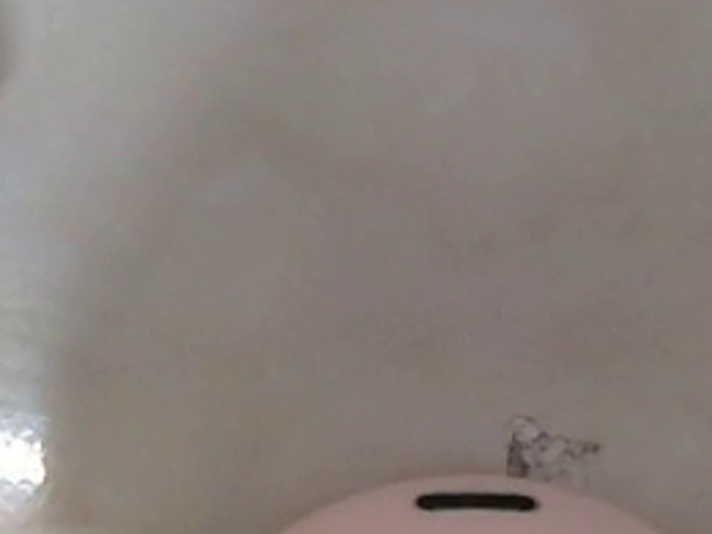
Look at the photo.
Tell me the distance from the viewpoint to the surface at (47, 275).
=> 8.6 cm
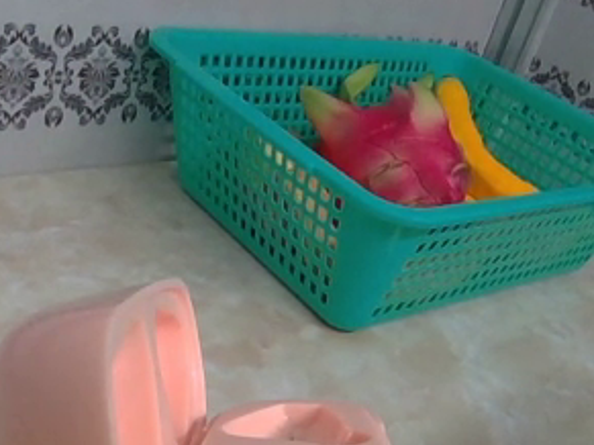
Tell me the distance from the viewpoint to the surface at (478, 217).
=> 42.6 cm
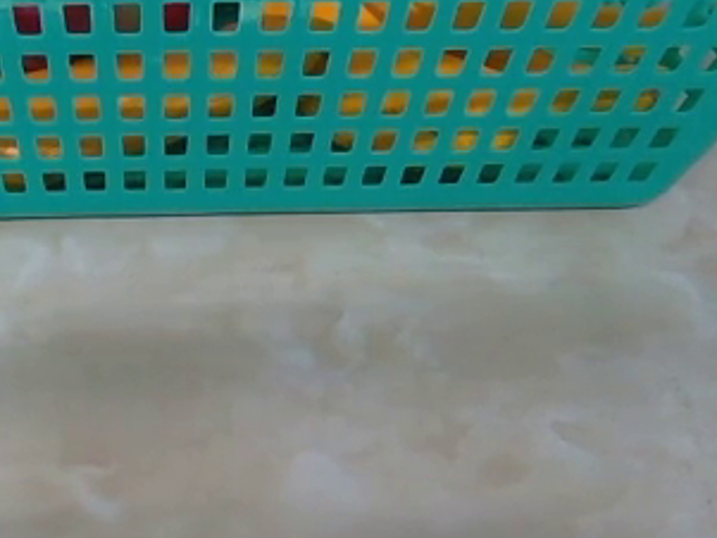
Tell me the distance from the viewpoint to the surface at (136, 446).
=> 20.7 cm
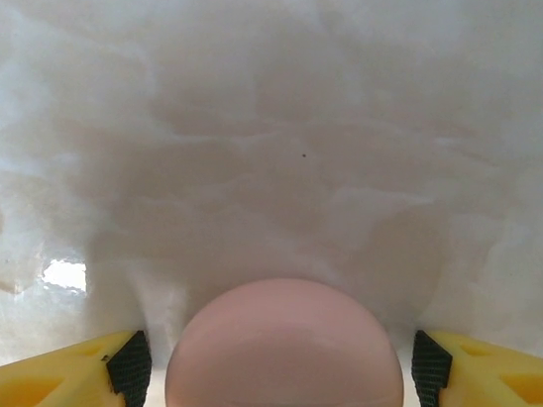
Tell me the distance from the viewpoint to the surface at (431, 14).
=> 7.0 cm
